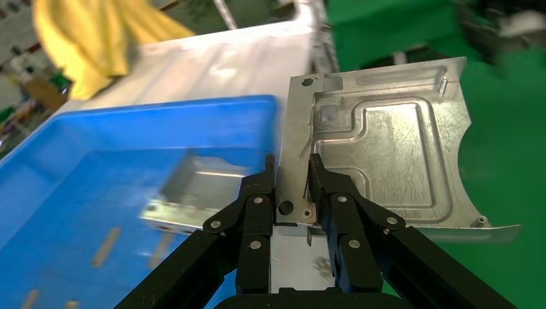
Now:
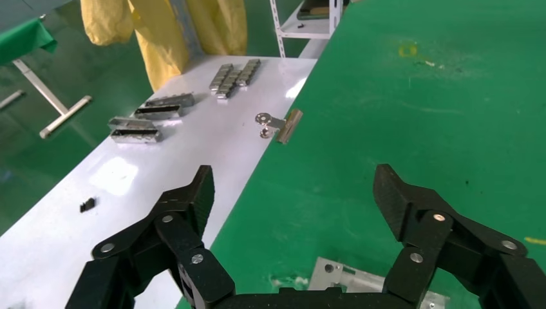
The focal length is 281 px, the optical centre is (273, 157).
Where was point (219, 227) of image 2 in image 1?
out of view
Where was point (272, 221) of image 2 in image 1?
out of view
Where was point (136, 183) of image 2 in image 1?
out of view
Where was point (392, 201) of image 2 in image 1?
on the gripper
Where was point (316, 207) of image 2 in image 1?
out of view
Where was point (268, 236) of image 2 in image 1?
out of view
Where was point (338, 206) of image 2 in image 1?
out of view
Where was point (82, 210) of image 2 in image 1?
out of view
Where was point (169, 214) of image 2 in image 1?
on the gripper
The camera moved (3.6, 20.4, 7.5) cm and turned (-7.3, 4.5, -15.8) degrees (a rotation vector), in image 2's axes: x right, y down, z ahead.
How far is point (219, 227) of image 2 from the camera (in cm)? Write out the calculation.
In image 1: out of view, so can't triangulate
Estimated depth ≈ 45.0 cm
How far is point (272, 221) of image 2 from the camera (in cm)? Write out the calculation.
In image 1: out of view, so can't triangulate
Estimated depth ≈ 31.7 cm
